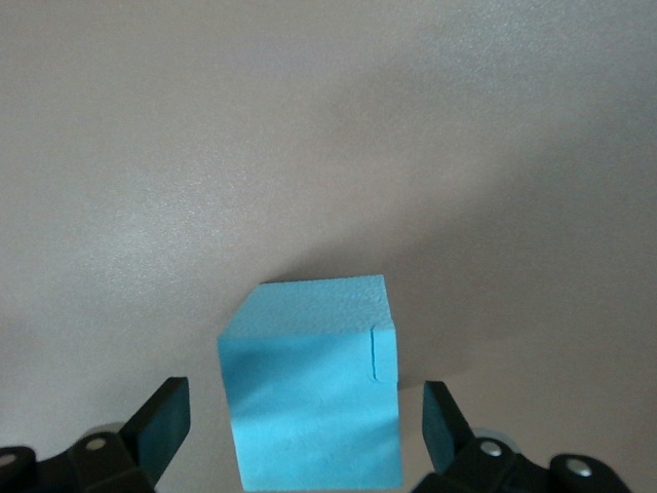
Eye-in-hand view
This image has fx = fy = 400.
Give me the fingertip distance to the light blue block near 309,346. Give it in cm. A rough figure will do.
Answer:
5 cm
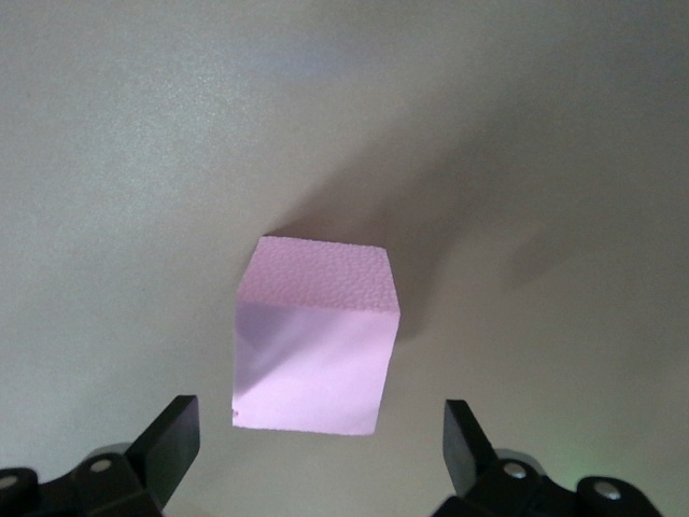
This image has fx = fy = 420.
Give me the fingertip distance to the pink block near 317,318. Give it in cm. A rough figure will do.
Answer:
5 cm
